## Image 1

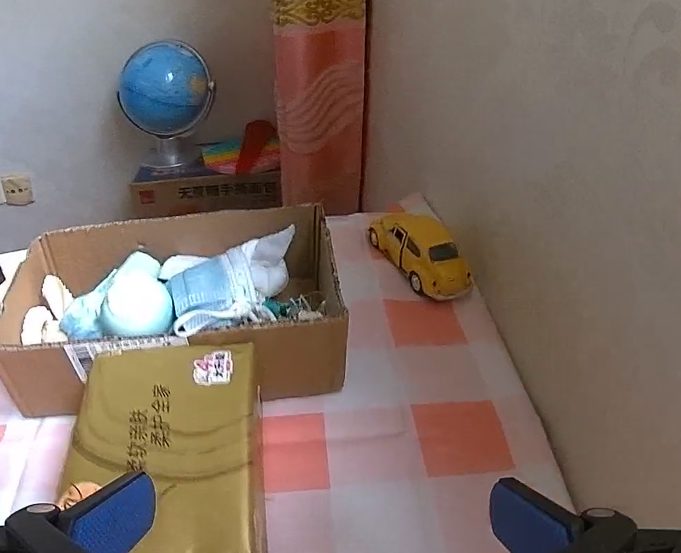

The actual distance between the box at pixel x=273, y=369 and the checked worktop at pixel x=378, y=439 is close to 7.6 cm.
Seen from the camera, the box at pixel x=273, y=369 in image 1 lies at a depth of 30.6 cm.
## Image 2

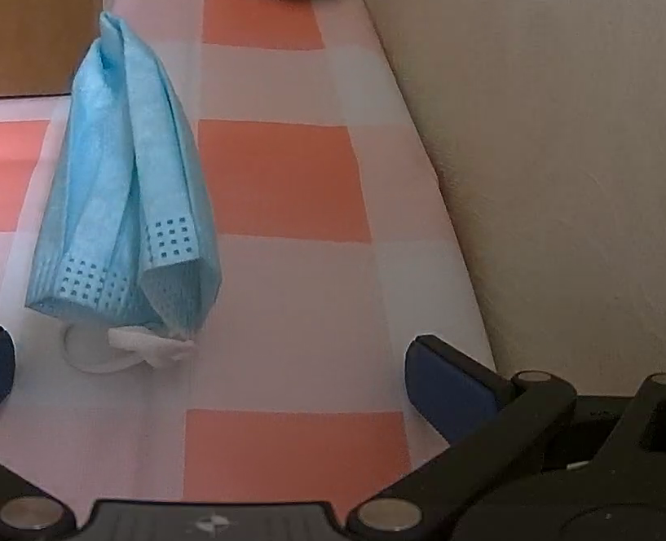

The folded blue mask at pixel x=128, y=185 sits 12.7 cm from the camera.
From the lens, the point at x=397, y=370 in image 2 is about 16.3 cm away.
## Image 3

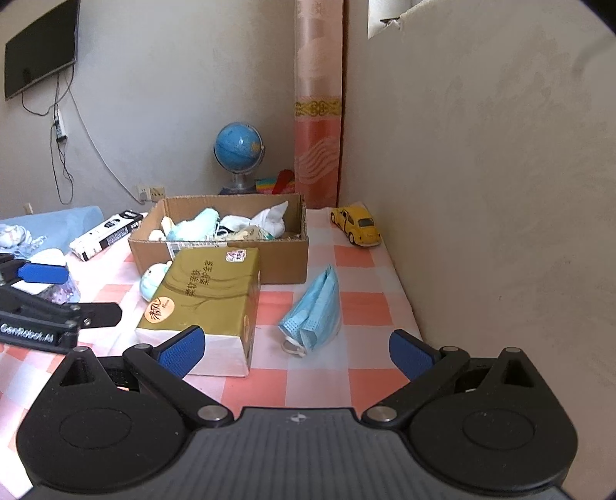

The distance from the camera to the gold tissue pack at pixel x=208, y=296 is 24.3 cm.
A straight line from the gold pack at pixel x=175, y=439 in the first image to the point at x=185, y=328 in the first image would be 7.5 cm long.
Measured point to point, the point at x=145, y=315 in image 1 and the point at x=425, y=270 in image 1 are 22.2 cm apart.
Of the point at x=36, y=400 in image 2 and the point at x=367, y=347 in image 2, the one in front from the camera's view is the point at x=36, y=400 in image 2.
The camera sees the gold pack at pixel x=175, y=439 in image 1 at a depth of 22.5 cm.
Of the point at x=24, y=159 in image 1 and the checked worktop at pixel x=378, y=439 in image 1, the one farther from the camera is the point at x=24, y=159 in image 1.
